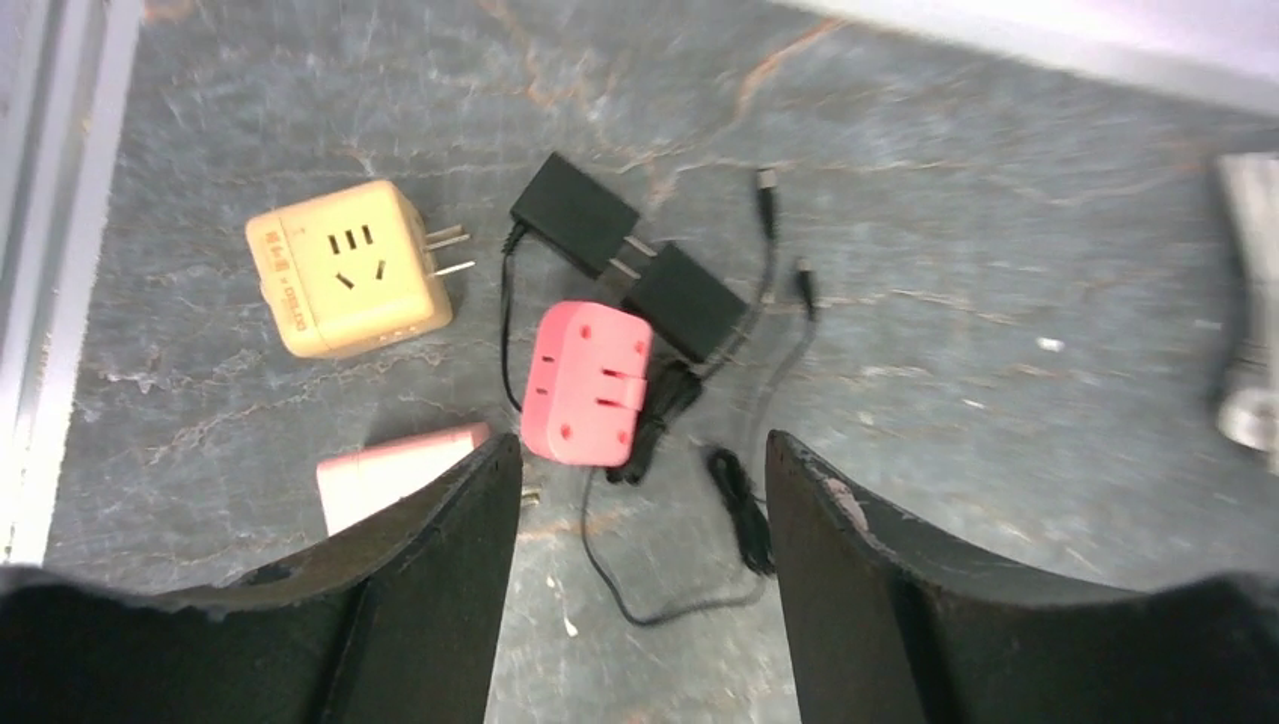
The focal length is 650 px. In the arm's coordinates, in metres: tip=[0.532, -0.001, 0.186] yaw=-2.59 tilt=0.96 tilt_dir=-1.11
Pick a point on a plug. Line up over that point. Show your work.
Plug: pixel (584, 392)
Going straight down, the gripper lands at: (605, 430)
Gap right in the image ≈ -0.009 m
Gap up in the image ≈ 0.016 m
Image right, in the arm's axes = (cos(yaw), sin(yaw)) = (cos(-2.59), sin(-2.59)) = (-0.852, -0.524)
Image up, in the arm's axes = (-sin(yaw), cos(yaw)) = (0.524, -0.852)
Move = gap right * image right + gap up * image up = -0.009 * (-0.852, -0.524) + 0.016 * (0.524, -0.852) = (0.016, -0.009) m
New position = tip + move = (0.532, -0.001) + (0.016, -0.009) = (0.548, -0.010) m
Distance to move = sqrt(0.016^2 + (-0.009)^2) = 0.018 m
Already lined up (within 0.02 m)? 0.018 < 0.02, so yes
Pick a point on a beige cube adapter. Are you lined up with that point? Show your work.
Beige cube adapter: pixel (353, 287)
Going straight down, the gripper lands at: (605, 430)
Gap right in the image ≈ -0.096 m
Gap up in the image ≈ 0.056 m
Image right, in the arm's axes = (cos(yaw), sin(yaw)) = (cos(-2.59), sin(-2.59)) = (-0.852, -0.524)
Image up, in the arm's axes = (-sin(yaw), cos(yaw)) = (0.524, -0.852)
Move = gap right * image right + gap up * image up = -0.096 * (-0.852, -0.524) + 0.056 * (0.524, -0.852) = (0.111, 0.003) m
New position = tip + move = (0.532, -0.001) + (0.111, 0.003) = (0.643, 0.002) m
Distance to move = sqrt(0.111^2 + 0.003^2) = 0.111 m
Lined up (within 0.02 m)? 0.111 >= 0.02, so no
